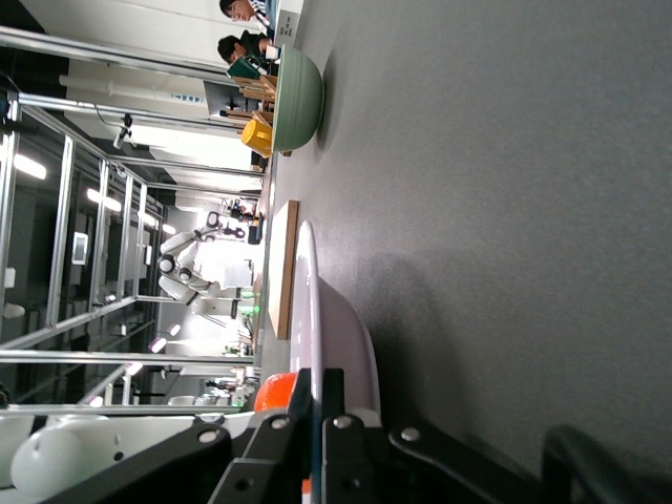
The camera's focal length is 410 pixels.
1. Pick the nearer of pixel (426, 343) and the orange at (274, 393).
Pixel (426, 343).
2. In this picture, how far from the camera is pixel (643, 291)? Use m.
Approx. 0.080 metres.
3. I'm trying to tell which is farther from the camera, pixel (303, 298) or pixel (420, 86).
Pixel (303, 298).
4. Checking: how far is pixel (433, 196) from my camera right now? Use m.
Approx. 0.178 metres.
